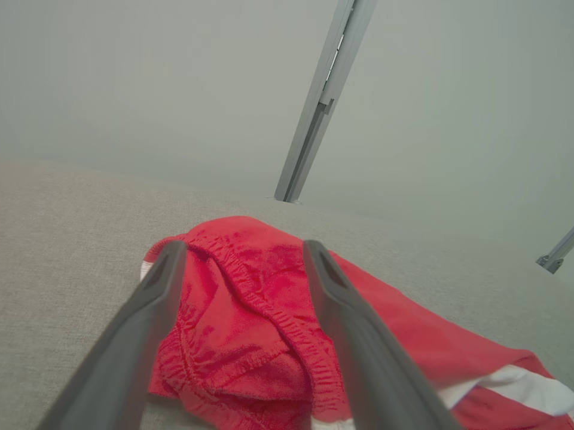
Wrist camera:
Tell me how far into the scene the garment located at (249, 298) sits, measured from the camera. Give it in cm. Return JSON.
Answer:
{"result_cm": 19.4}
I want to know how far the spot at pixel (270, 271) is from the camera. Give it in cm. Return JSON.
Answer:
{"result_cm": 22.5}
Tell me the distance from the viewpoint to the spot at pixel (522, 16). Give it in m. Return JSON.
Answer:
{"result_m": 0.657}
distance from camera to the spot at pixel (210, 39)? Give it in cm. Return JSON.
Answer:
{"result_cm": 54.1}
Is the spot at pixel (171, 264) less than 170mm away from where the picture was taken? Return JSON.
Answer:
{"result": true}
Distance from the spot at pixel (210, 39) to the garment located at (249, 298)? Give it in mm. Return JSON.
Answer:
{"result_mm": 538}
